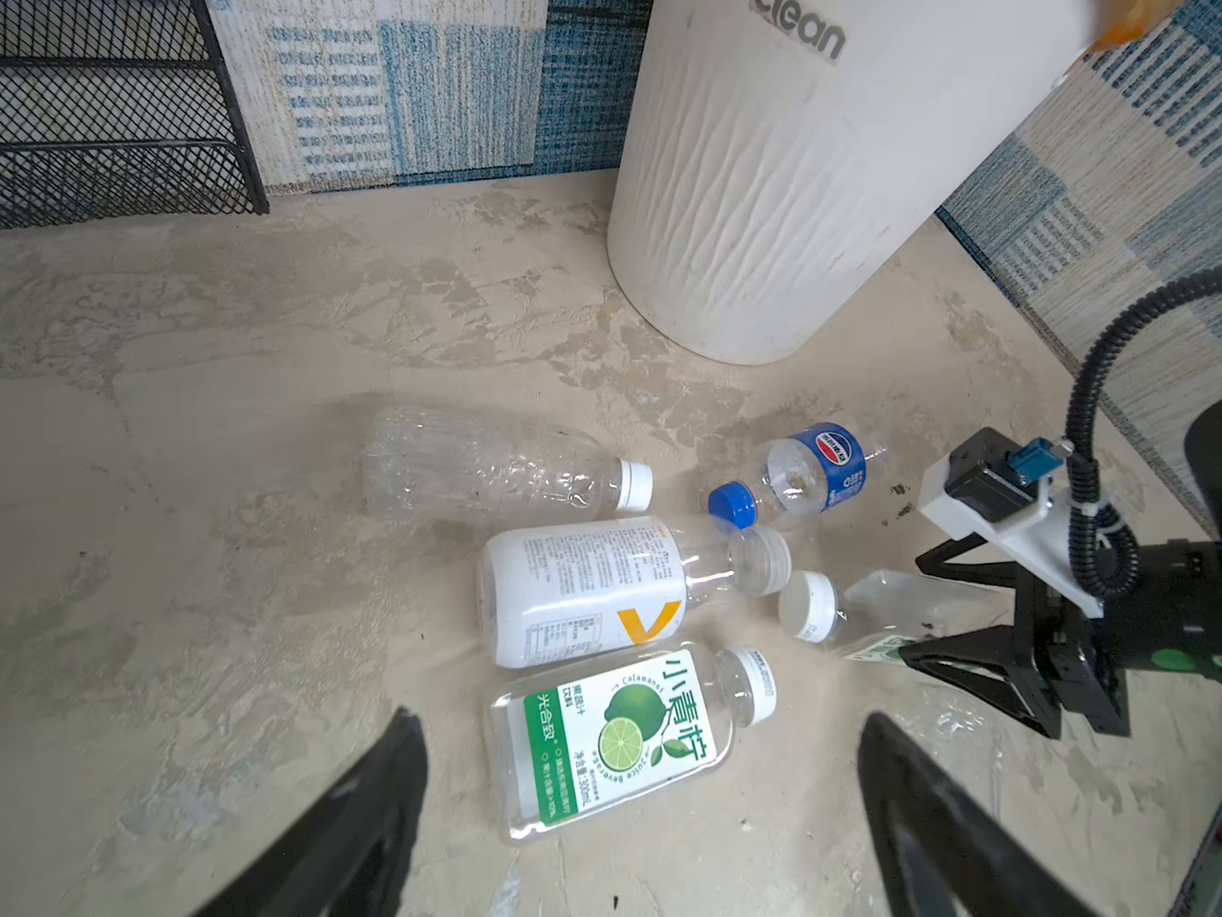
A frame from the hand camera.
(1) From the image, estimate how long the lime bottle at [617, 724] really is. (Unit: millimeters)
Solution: 152
